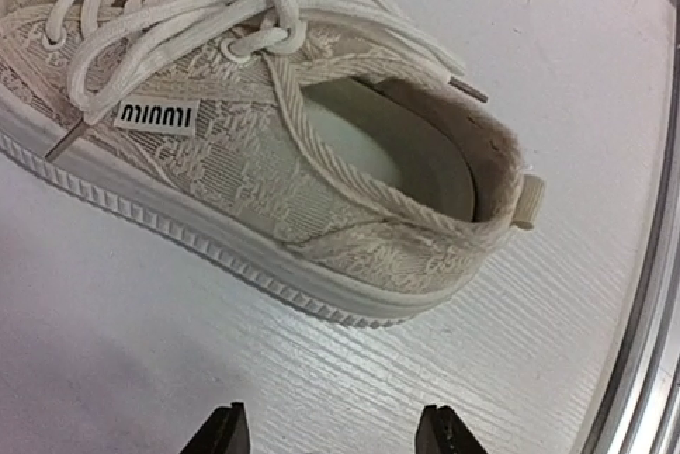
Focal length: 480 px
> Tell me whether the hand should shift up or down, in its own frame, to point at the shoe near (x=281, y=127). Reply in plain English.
To aim directly at the shoe near (x=281, y=127), the end effector must shift, in its own frame, up.
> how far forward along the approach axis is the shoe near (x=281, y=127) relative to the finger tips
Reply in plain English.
Estimated 0.054 metres.
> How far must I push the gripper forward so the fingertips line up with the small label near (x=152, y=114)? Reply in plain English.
0.056 metres along the approach axis.
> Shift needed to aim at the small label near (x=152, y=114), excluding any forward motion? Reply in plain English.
Slide 0.051 metres to the left and 0.051 metres up.
